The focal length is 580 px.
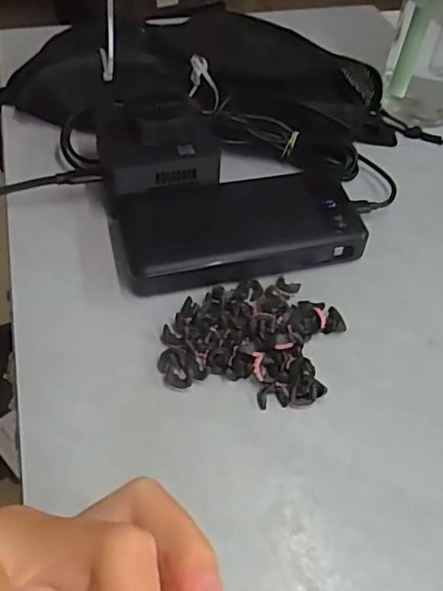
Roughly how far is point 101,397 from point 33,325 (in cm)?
6.4

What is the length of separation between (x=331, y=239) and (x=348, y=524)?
0.171 m

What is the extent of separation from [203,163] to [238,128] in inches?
2.52

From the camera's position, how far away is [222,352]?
332mm

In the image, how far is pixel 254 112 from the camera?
435mm

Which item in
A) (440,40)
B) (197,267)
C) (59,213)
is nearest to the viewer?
(197,267)

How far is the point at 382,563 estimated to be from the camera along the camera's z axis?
0.893 feet

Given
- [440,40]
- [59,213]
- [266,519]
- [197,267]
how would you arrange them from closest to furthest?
[266,519], [197,267], [59,213], [440,40]

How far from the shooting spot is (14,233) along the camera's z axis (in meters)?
0.397

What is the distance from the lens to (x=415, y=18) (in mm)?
444

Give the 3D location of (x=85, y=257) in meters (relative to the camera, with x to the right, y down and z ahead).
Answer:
(-0.089, -0.025, 0.383)

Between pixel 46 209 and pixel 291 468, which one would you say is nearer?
pixel 291 468

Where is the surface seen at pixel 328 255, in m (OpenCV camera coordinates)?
(0.070, -0.026, 0.374)

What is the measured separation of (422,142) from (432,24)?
91 mm

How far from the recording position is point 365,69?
474mm

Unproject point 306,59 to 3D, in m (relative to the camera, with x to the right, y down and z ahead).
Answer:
(0.079, -0.219, 0.528)

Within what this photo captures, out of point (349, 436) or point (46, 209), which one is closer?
point (349, 436)

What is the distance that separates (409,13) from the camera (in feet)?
1.471

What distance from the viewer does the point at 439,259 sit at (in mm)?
400

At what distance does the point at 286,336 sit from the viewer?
333 millimetres

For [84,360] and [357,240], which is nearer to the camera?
[84,360]

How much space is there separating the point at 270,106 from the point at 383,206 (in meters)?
0.117

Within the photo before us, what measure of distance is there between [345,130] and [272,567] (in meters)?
0.316
